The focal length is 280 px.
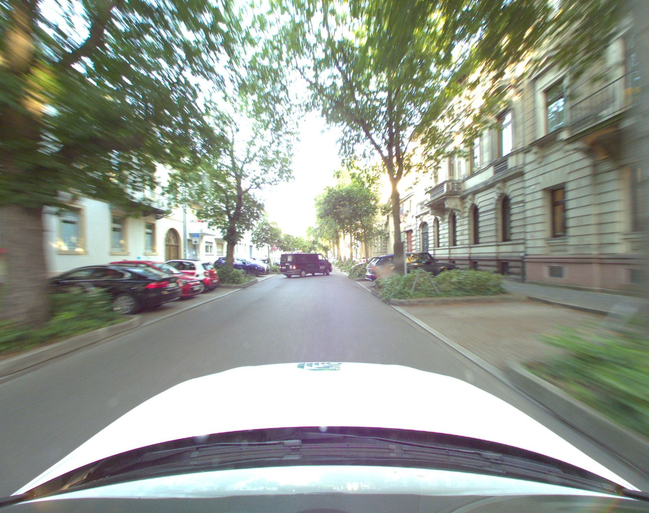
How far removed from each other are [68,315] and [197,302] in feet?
16.9

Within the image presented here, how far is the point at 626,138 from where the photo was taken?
111 inches

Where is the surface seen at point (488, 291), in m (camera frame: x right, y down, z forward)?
(5.39, 1.13, 9.42)

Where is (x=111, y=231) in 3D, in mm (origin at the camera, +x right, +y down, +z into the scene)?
(-11276, -1297, 14357)

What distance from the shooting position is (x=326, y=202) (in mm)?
18957

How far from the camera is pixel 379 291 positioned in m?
11.1

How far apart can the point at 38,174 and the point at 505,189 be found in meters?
16.1

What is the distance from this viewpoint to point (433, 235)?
21915 mm

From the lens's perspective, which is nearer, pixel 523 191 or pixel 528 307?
pixel 528 307

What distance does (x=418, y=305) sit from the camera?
866 centimetres

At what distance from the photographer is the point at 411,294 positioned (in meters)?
9.27

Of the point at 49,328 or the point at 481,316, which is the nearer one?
the point at 49,328

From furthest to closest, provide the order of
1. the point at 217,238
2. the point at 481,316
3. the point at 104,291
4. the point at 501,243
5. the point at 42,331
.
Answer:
the point at 217,238
the point at 501,243
the point at 481,316
the point at 104,291
the point at 42,331

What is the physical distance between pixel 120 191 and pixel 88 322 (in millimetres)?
3232

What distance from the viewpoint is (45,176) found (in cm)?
464

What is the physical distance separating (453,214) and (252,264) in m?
15.5

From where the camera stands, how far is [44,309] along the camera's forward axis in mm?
4747

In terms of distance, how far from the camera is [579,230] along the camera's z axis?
31.1 feet

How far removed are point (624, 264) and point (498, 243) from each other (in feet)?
19.2

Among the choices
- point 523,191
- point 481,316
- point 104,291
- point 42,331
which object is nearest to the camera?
point 42,331

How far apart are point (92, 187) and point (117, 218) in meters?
11.8

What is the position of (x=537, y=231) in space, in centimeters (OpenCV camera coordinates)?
(842, -99, 1133)

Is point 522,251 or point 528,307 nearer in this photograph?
point 528,307
